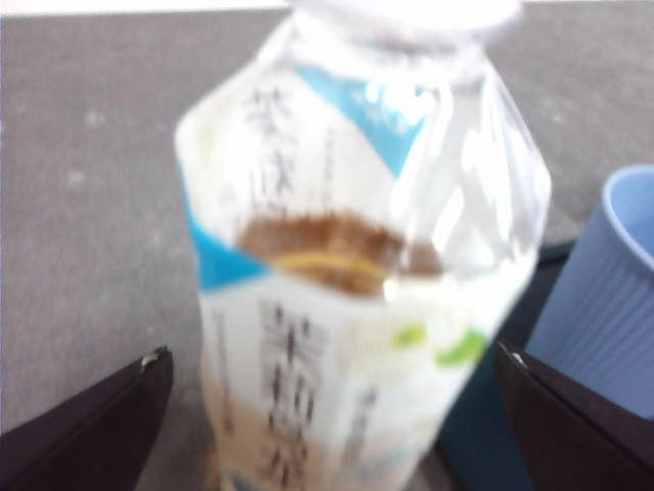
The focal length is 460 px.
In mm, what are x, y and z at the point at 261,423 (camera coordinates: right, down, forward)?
(-14, 34, 89)

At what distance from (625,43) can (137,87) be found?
648 millimetres

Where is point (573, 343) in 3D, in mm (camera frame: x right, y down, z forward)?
(106, 43, 206)

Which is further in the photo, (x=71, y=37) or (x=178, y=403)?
(x=71, y=37)

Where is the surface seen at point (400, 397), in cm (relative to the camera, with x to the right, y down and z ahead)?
(1.1, 2.6, 8.0)

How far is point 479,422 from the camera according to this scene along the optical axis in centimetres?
23.4

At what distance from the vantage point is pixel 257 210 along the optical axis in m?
0.129

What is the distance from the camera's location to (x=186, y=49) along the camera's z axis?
0.484 meters

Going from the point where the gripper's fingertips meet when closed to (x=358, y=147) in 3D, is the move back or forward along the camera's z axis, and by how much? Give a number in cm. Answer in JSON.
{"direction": "forward", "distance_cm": 3.6}

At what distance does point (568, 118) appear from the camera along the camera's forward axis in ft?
1.566

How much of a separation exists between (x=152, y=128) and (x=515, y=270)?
33.5 cm

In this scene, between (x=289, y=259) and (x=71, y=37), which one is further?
(x=71, y=37)

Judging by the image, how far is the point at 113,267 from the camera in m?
0.277

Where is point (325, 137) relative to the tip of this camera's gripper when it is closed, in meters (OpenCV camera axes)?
(-0.004, -0.068, 0.041)

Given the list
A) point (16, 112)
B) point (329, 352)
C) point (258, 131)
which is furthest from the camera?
point (16, 112)

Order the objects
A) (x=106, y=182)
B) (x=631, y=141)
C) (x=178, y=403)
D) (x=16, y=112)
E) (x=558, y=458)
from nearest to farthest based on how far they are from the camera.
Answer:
(x=558, y=458) < (x=178, y=403) < (x=106, y=182) < (x=16, y=112) < (x=631, y=141)

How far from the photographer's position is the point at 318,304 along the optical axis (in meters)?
0.066

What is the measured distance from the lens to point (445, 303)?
7.8 centimetres

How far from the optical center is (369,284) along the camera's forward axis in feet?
0.346

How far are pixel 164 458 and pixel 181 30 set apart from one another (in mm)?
460

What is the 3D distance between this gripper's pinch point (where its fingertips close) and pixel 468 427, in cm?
13.9

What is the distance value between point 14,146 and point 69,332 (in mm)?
183

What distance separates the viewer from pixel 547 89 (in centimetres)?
51.6

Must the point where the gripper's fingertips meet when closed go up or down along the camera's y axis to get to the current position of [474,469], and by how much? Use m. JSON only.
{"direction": "down", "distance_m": 0.074}

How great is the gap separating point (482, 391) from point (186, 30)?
47.9 cm

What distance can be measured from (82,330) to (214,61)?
326mm

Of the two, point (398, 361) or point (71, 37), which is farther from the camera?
point (71, 37)
